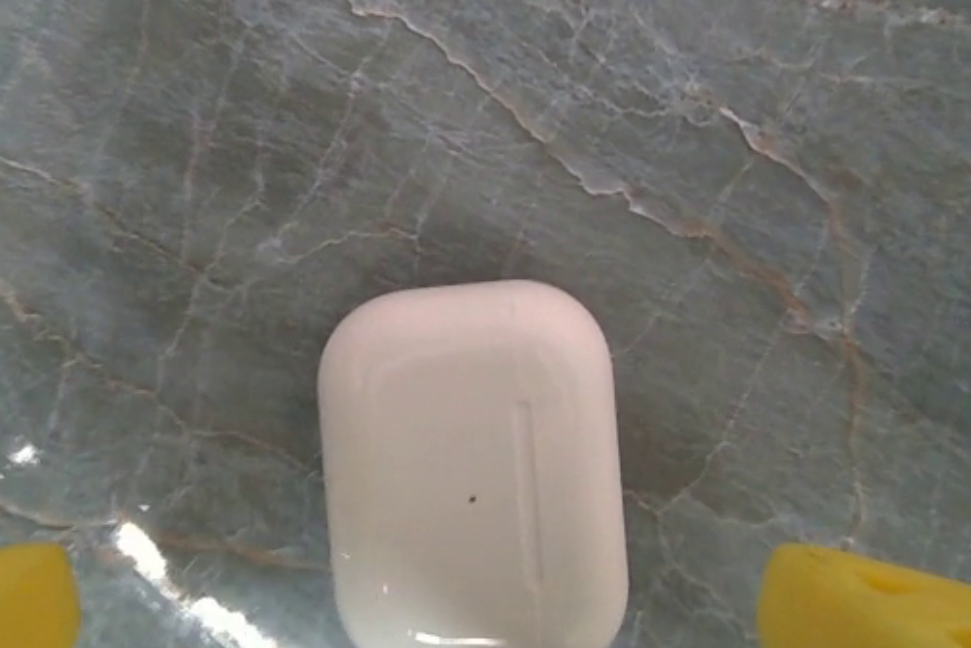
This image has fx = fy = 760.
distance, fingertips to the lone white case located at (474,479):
2 cm
